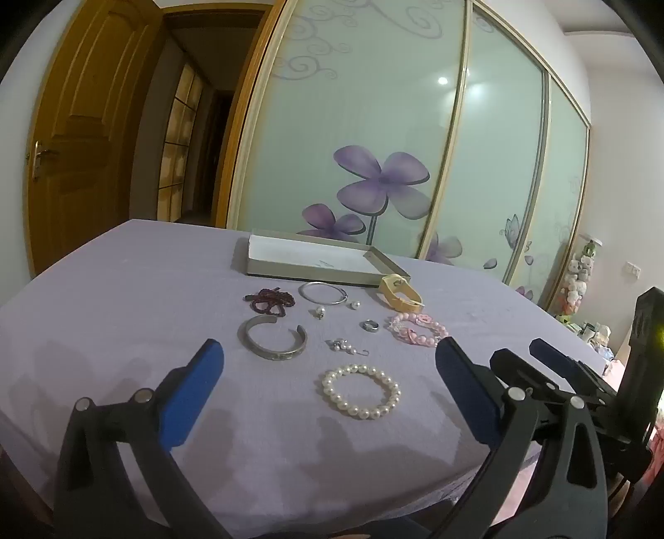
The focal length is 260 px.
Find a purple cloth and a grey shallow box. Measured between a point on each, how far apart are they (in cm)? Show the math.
Purple cloth: pixel (123, 311), depth ≈ 21.7 cm
Grey shallow box: pixel (282, 255), depth ≈ 50.3 cm
Offset across the image ≈ 16.0 cm
Depth offset = 50.3 - 21.7 = 28.6 cm
Total distance = √(offset across the image² + depth offset²) = √(16.0² + 28.6²) = 32.8 cm
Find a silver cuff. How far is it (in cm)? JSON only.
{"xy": [266, 319], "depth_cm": 28.4}
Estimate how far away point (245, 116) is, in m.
0.747
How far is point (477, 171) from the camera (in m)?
1.052
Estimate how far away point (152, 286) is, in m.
0.282
